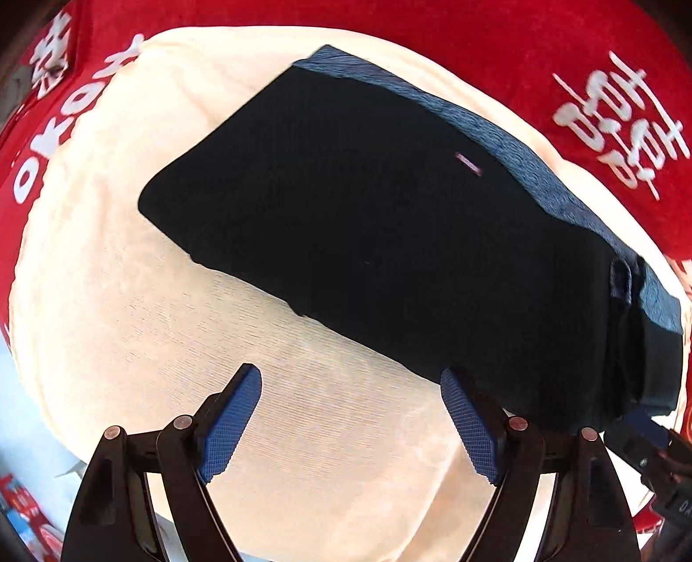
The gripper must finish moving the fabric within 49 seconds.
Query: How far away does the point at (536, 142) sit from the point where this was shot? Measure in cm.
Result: About 20.2cm.
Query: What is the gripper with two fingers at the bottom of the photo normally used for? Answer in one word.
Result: Grasping
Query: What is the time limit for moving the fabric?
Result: The time limit is 49 seconds.
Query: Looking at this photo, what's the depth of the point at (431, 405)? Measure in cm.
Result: About 15.0cm.
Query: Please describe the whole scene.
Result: A black fabric item with a blue-grey band along one edge lies on a cream cloth surface. Red fabric with white lettering and symbols surrounds it at the top. Two dark gripper fingers with blue pads reach in from the bottom, and part of another dark device shows at the lower right.
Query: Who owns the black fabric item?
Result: The photo can't show who owns the black fabric item.
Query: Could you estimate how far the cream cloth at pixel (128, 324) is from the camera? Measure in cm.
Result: About 13.3cm.
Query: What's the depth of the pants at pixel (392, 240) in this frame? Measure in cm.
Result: About 14.3cm.
